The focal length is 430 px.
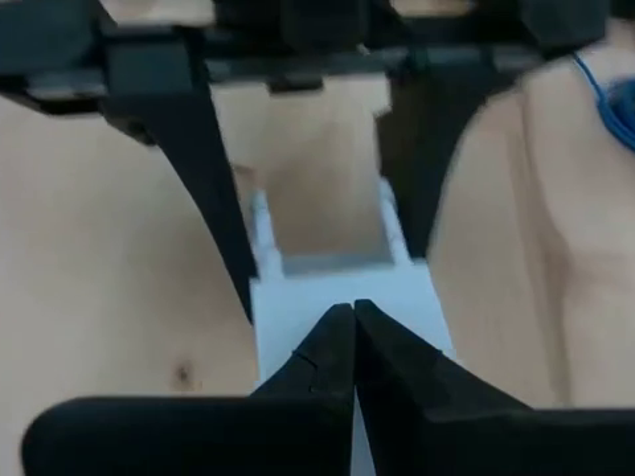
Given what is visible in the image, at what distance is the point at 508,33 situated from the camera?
123mm

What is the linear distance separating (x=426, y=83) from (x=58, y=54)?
0.10m

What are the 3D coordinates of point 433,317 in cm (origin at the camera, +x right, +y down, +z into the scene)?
(3.1, 2.1, 11.5)

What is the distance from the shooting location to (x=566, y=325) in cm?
16.5

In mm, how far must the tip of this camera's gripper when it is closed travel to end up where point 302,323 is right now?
13

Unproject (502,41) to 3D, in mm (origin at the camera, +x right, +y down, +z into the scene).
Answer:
(52, -55, 122)

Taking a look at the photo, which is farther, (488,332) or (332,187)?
(332,187)

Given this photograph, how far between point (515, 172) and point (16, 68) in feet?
0.63

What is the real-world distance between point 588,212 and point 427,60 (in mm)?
119

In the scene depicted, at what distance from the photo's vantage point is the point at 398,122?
0.15 metres

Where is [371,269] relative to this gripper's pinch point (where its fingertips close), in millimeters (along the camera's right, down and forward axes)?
(7, -10, 13)

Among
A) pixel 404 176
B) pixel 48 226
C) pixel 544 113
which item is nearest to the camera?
pixel 404 176

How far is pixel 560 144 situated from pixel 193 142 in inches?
7.10

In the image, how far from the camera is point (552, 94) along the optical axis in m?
0.23

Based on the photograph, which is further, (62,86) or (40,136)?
(40,136)

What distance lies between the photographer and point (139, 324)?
0.16 metres

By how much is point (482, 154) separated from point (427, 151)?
84 mm

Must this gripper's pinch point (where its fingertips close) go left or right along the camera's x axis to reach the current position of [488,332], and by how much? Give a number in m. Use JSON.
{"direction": "right", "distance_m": 0.056}

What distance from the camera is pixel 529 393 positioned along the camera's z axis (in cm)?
15.1

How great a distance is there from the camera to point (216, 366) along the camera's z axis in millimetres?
150

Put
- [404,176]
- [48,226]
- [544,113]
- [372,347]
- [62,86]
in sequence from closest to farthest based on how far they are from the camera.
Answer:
[372,347] → [62,86] → [404,176] → [48,226] → [544,113]

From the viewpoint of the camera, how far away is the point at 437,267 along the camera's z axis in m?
0.17

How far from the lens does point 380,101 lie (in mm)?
220

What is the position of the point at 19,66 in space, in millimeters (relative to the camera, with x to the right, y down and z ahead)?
(-71, -41, 100)

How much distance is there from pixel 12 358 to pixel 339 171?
0.15 meters

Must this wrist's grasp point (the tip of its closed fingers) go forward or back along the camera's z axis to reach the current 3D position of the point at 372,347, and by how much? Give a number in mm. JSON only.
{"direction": "back", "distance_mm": 28}

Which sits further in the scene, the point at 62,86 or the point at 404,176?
the point at 404,176
